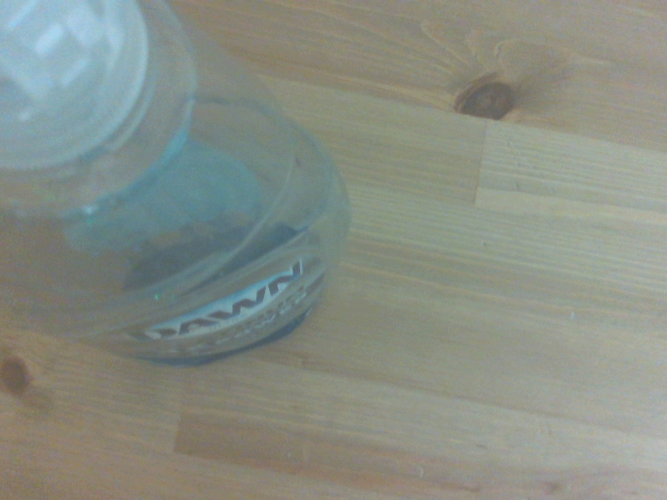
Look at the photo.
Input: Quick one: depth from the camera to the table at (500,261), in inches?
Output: 12.3 inches
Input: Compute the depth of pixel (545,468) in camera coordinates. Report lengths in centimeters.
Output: 29.4 centimeters
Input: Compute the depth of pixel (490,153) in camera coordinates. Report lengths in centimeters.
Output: 32.2 centimeters
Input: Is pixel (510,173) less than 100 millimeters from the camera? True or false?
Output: false
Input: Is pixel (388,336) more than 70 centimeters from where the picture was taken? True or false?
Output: false
